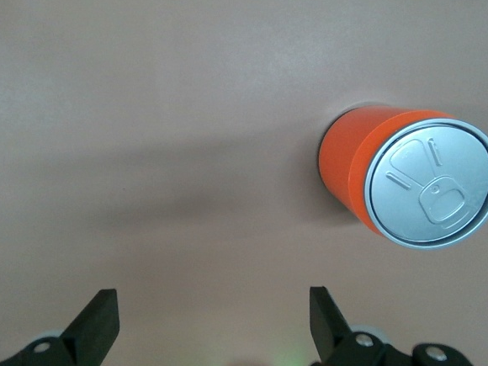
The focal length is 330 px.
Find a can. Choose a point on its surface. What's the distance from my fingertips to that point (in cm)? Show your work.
Where the fingertips would meet: at (214, 292), depth ≈ 16.4 cm
Can: at (416, 172), depth ≈ 38.6 cm
Forward = object depth - fingertip depth = 38.6 - 16.4 = 22.2 cm
Right of the fingertips ≈ 22.6 cm
Down from the fingertips ≈ -6.1 cm
Total distance = √(forward² + right² + down²) = √(22.2² + 22.6² + (-6.1)²) = 32.3 cm
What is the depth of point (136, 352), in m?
0.692
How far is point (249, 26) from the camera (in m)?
0.539
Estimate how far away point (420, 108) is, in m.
0.566
